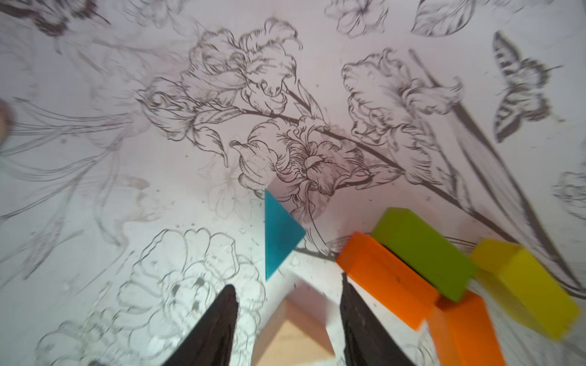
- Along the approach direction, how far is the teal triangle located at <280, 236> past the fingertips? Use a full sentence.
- Only counting the approach direction, the teal triangle located at <280, 236> is forward of the fingertip plane by 4.6 cm.
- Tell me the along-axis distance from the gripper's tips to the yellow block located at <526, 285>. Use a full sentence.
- The approach depth from the fingertips to the yellow block located at <526, 285> is about 4.2 cm.
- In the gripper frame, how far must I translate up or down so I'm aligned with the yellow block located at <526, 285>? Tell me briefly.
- Shift 4.5 cm down.
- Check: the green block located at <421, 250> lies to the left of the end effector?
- no
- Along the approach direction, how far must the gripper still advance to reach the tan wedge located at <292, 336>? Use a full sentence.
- The forward distance from the fingertips along the approach axis to the tan wedge located at <292, 336> is 1.7 cm.
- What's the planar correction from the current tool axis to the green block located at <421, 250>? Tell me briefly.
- Shift 9.6 cm right and 2.1 cm down.
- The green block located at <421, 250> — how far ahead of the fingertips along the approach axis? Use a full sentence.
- Only counting the approach direction, the green block located at <421, 250> is forward of the fingertip plane by 5.0 cm.
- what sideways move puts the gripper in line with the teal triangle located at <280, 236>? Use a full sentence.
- The side-to-side move that centers the gripper on the teal triangle located at <280, 236> is 0.5 cm left.
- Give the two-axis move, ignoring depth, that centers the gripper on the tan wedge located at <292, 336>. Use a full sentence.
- Pointing the fingers straight at the tan wedge located at <292, 336> calls for a shift of 0.2 cm right and 6.1 cm down.
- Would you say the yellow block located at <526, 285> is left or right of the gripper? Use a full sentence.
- Relative to the gripper, the yellow block located at <526, 285> is on the right.
